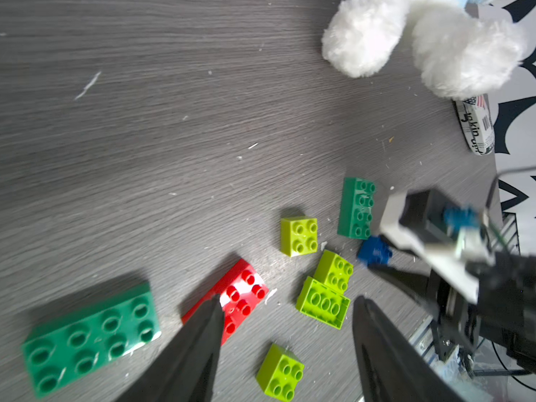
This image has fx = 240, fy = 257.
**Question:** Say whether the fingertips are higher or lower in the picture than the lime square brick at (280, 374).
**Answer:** higher

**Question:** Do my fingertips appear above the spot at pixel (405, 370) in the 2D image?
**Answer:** yes

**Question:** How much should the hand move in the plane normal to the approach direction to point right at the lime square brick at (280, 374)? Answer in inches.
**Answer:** left 0.1 in, down 6.2 in

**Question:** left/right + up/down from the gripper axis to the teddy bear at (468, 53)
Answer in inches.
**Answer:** right 6.2 in, up 3.3 in

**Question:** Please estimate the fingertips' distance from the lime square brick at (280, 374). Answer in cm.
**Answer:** 16.8 cm

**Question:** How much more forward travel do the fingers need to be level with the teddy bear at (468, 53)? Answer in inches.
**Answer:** 6.5 in

